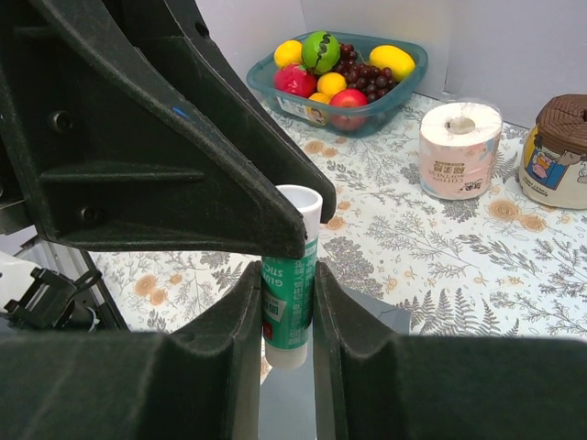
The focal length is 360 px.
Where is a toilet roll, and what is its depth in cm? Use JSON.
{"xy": [459, 132], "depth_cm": 49.8}
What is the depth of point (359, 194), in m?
0.613
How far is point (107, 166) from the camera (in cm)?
11.1
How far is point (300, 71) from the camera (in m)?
0.754
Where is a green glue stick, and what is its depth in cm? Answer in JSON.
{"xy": [288, 292], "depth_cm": 12.0}
